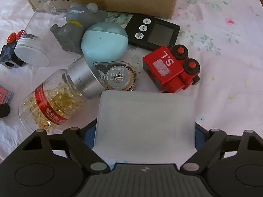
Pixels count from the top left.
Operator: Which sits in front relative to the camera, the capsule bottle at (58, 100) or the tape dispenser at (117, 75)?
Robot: the capsule bottle
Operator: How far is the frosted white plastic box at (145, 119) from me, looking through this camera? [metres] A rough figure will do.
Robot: 0.12 m
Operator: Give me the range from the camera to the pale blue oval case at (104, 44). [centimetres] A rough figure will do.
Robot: 17 cm
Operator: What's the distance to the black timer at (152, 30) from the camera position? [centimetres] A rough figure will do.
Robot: 20 cm
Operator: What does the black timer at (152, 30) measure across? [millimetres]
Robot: 69 mm
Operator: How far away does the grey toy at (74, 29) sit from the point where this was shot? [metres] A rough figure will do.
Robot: 0.16 m
